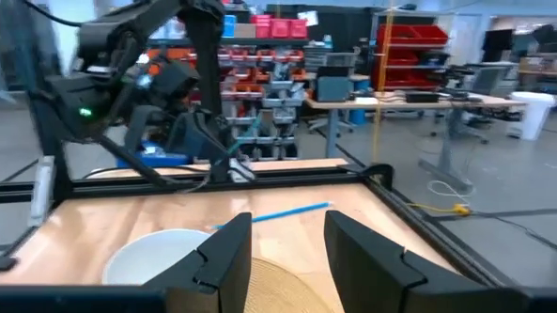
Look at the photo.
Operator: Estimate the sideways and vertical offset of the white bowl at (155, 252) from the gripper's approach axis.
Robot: 161 mm to the left / 211 mm down
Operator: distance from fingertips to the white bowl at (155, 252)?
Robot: approximately 380 mm
